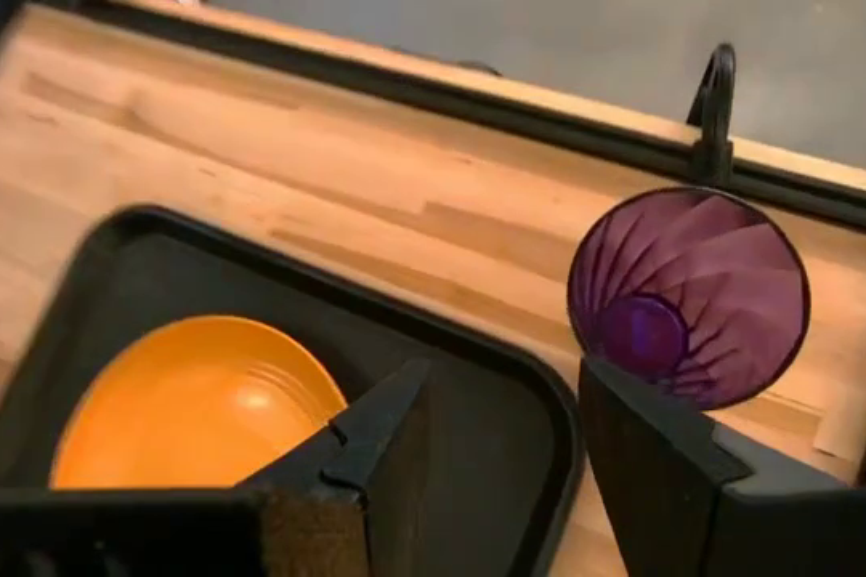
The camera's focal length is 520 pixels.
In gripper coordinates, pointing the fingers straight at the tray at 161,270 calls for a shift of 27.1 cm left and 8.5 cm down.
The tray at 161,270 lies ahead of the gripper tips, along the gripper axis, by 32.7 cm.
